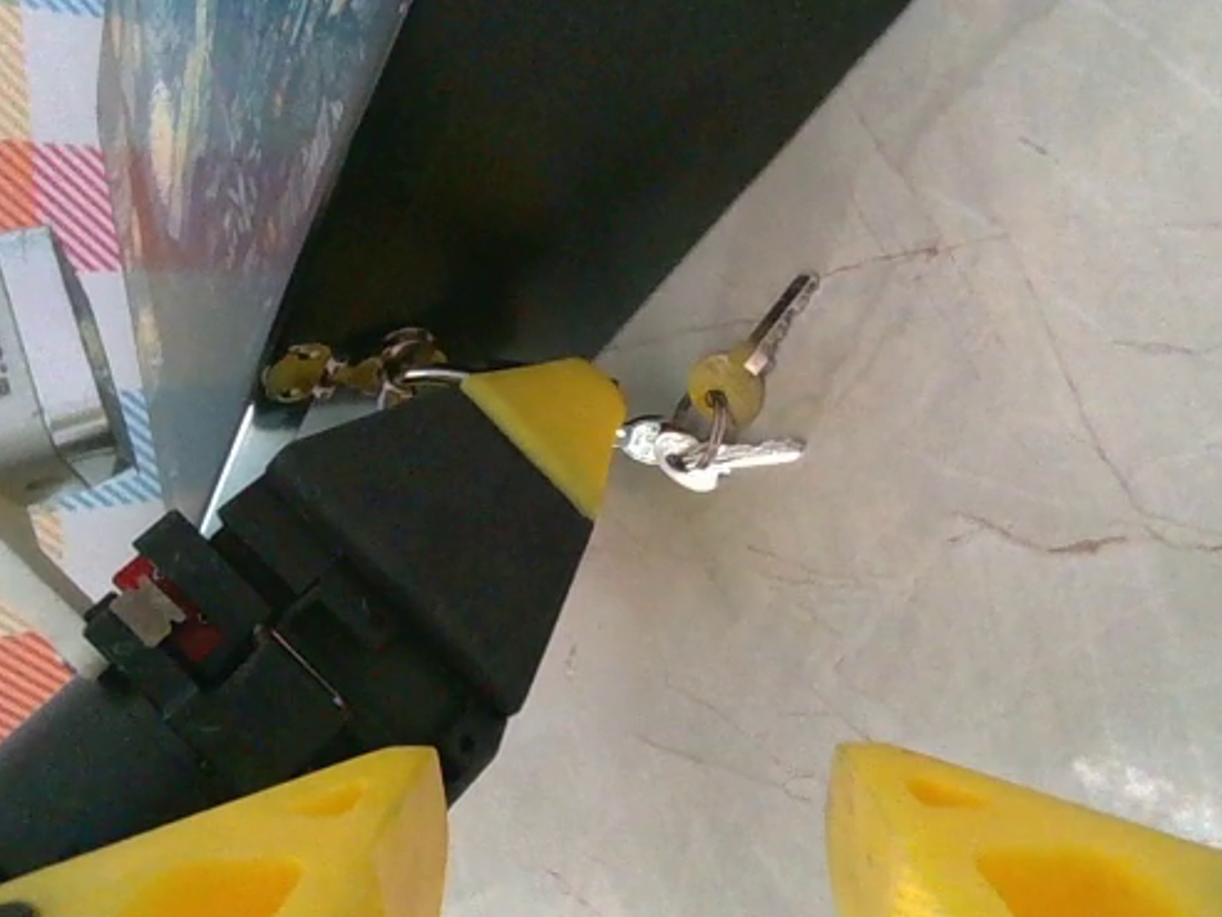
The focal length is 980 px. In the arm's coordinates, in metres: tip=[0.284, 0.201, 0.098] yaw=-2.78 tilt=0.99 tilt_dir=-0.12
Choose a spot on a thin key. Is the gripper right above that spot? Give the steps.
Thin key: at (768, 336)
Spot straight below the gripper: (1109, 634)
Gap right in the image: about -0.070 m
Gap up in the image: about 0.047 m
Image right, in the arm's axes = (cos(yaw), sin(yaw)) = (cos(-2.78), sin(-2.78)) = (-0.935, -0.354)
Image up, in the arm's axes = (-sin(yaw), cos(yaw)) = (0.354, -0.935)
Move = gap right * image right + gap up * image up = -0.070 * (-0.935, -0.354) + 0.047 * (0.354, -0.935) = (0.082, -0.019) m
Target = tip + move = (0.284, 0.201) + (0.082, -0.019) = (0.366, 0.182) m
Distance to move = sqrt(0.082^2 + (-0.019)^2) = 0.084 m
Lined up (within 0.02 m)? 0.084 >= 0.02, so no
